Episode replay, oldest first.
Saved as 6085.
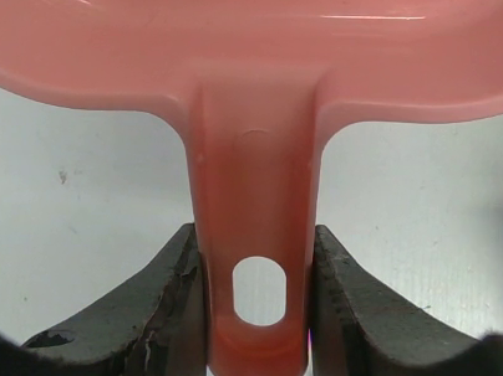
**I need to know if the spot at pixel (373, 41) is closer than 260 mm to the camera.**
yes

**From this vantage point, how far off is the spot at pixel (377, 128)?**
The image puts the spot at pixel (377, 128) at a depth of 366 mm.

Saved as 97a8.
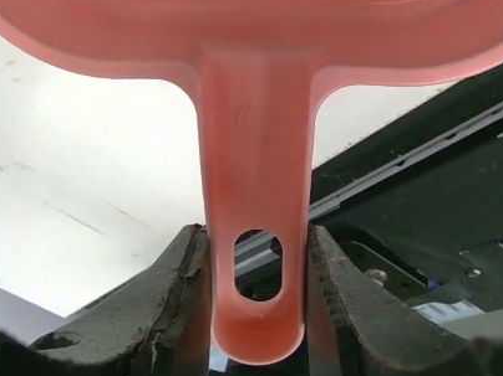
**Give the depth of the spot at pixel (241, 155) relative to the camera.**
The spot at pixel (241, 155) is at a depth of 123 mm.

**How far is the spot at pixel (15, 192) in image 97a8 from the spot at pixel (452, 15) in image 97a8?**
The spot at pixel (15, 192) in image 97a8 and the spot at pixel (452, 15) in image 97a8 are 321 mm apart.

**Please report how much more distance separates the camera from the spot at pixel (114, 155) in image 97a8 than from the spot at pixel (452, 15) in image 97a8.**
The extra depth of the spot at pixel (114, 155) in image 97a8 over the spot at pixel (452, 15) in image 97a8 is 183 mm.

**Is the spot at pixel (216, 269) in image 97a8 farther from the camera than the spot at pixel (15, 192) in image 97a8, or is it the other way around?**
Of the spot at pixel (216, 269) in image 97a8 and the spot at pixel (15, 192) in image 97a8, the one farther from the camera is the spot at pixel (15, 192) in image 97a8.

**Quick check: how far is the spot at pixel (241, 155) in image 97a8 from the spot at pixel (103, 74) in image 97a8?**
A string stretched from the spot at pixel (241, 155) in image 97a8 to the spot at pixel (103, 74) in image 97a8 would measure 35 mm.

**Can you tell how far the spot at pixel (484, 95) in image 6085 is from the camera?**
From the lens, the spot at pixel (484, 95) in image 6085 is about 104 mm away.

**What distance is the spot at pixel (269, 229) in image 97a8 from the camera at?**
From where the picture was taken, the spot at pixel (269, 229) in image 97a8 is about 131 mm away.

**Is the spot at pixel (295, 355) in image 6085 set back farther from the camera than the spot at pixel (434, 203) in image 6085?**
no

